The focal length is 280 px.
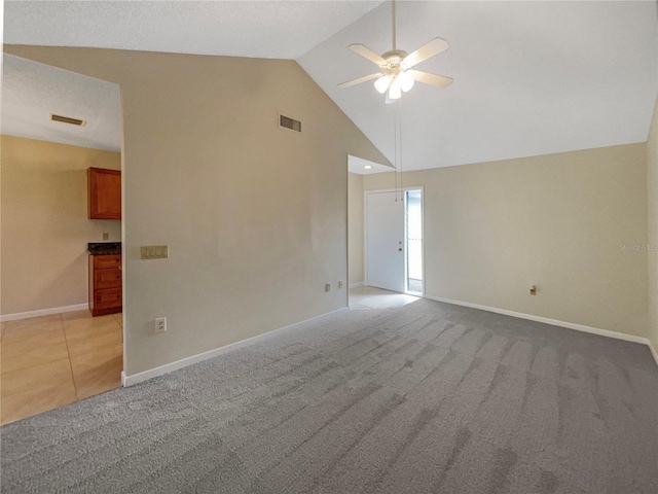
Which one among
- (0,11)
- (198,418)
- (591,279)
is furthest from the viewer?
(591,279)

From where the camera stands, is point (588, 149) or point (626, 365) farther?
point (588, 149)

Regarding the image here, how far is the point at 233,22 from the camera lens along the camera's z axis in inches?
93.7

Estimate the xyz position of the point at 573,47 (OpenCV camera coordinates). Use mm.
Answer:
(2229, -1816, 2547)

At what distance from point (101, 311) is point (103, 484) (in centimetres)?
362

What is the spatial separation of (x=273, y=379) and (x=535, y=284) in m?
4.01

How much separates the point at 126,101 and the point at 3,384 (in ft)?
8.70

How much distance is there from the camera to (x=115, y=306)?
4391mm

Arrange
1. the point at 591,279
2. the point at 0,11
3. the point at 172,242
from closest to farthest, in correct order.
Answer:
the point at 0,11
the point at 172,242
the point at 591,279

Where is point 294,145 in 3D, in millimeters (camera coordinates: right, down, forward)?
(-458, -1348, 3713)

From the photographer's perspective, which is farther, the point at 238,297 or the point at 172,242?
the point at 238,297

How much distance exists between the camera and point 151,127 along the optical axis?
250cm

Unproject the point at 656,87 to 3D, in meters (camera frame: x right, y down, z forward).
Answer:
(3.14, -1.52, 2.68)

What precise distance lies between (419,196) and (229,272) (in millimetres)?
4244

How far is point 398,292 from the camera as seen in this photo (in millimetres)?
5906

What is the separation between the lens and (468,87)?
10.9 ft

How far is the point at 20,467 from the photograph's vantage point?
1585 mm

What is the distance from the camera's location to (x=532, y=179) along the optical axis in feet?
13.6

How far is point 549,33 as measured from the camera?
8.15 feet

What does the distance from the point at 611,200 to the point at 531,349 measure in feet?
7.24

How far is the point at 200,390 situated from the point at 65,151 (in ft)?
14.7

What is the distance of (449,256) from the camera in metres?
5.11
